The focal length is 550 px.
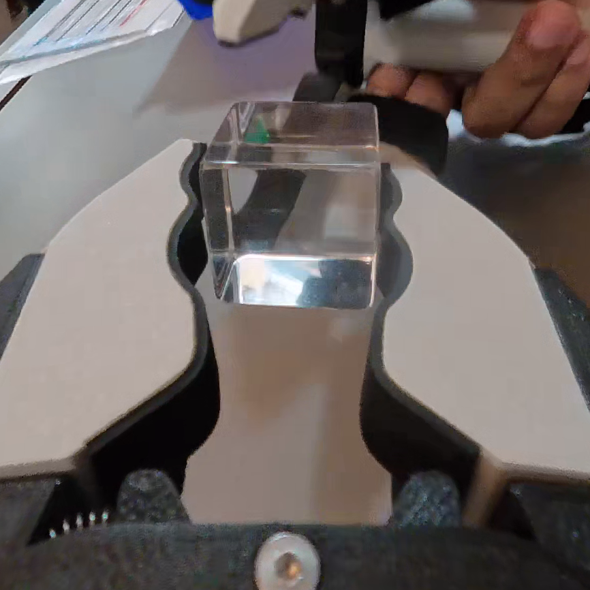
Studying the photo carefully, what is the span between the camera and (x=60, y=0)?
722 millimetres

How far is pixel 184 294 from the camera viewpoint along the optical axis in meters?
0.087

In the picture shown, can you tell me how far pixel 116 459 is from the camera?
7.0 cm

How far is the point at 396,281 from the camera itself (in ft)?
0.311

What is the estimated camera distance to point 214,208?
120 millimetres

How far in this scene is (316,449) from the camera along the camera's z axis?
0.203 metres

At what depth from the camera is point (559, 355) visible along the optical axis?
0.078 m

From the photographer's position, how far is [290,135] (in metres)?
0.121

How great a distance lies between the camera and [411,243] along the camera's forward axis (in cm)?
9.6

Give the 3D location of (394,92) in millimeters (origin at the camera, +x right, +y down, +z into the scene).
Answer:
(38, -80, 200)

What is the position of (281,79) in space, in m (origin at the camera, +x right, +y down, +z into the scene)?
(-0.009, -0.148, 0.347)
